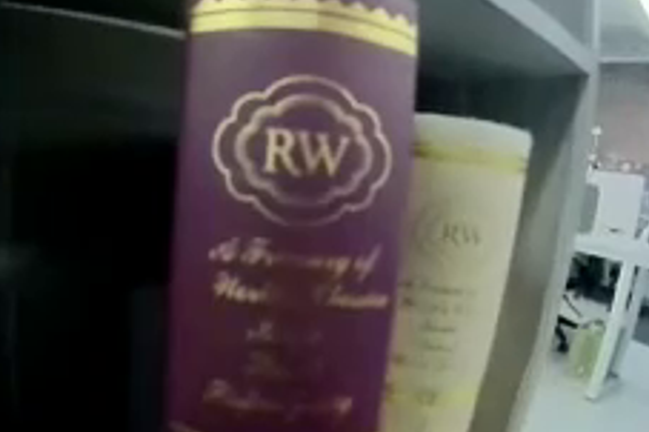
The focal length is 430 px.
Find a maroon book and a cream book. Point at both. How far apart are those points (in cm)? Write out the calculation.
Maroon book: at (301, 78), depth ≈ 7.2 cm
Cream book: at (464, 164), depth ≈ 12.1 cm
Gap in the image plane ≈ 5.3 cm
Depth gap = 12.1 - 7.2 = 4.9 cm
Total distance = sqrt(gap in the image plane^2 + depth gap^2) = sqrt(5.3^2 + 4.9^2) = 7.2 cm
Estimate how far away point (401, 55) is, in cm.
7.7
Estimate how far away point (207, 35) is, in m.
0.08
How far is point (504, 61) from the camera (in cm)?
18.6
